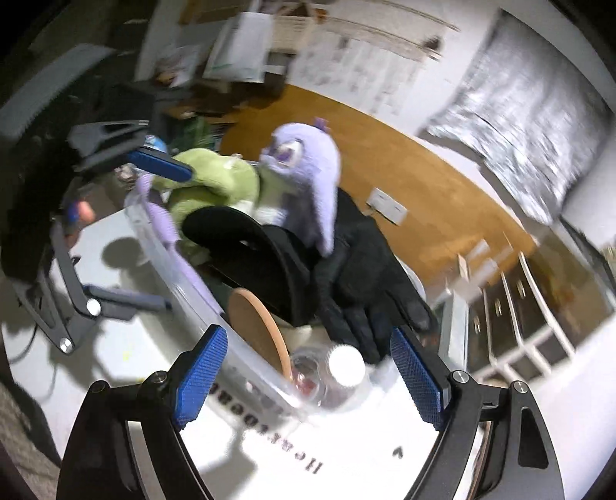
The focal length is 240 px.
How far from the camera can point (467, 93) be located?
1.886 ft

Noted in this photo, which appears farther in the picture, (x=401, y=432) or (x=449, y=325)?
(x=449, y=325)

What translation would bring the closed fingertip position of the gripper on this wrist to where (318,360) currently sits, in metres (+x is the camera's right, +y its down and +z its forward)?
(0.005, 0.040, 0.050)

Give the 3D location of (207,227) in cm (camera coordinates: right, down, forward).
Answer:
(-10.1, -3.7, 21.6)

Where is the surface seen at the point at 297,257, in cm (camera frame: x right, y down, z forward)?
(-1.6, -0.9, 29.3)

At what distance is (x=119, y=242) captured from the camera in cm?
40.6

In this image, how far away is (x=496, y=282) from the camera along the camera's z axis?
60.9 cm

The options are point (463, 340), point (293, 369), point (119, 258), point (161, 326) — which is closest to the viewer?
point (293, 369)

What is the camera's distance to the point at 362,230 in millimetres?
308

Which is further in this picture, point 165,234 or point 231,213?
point 165,234

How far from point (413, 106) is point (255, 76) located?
0.71 meters

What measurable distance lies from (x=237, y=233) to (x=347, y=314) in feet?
0.47

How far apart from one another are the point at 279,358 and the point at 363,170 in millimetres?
946

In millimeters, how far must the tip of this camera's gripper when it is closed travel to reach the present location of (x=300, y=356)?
79

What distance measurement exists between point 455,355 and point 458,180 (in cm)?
65.2

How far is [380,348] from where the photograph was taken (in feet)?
0.74

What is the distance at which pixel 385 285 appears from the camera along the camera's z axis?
267mm

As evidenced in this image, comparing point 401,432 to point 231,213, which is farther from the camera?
point 401,432

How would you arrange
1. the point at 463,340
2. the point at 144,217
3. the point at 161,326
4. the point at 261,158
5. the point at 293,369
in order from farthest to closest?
the point at 463,340 > the point at 161,326 > the point at 261,158 > the point at 144,217 > the point at 293,369

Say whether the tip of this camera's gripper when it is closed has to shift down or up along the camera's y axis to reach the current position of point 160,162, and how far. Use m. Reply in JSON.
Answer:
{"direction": "up", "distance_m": 0.113}

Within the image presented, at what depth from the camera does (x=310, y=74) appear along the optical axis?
0.83 metres

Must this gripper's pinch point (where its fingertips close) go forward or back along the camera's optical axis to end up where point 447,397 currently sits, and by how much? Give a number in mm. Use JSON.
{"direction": "back", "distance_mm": 68}

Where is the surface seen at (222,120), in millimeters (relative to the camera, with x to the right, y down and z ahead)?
(-493, -802, 1082)

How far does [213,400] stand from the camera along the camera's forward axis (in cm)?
29.7

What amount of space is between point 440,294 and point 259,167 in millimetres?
800

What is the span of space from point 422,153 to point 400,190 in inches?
7.25

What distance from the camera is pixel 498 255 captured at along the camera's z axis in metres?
0.64
